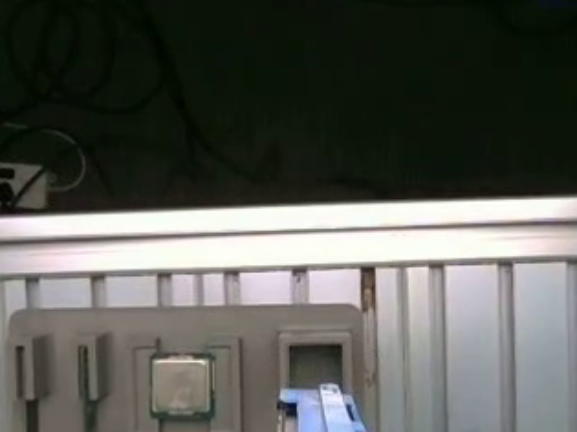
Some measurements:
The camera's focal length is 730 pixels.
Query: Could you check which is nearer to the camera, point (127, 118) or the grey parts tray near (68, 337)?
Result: the grey parts tray near (68, 337)
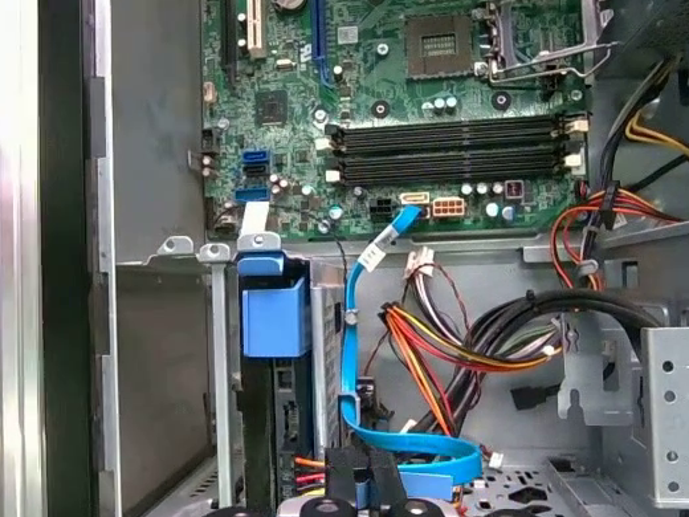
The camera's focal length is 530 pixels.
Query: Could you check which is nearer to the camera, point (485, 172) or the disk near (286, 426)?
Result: the disk near (286, 426)
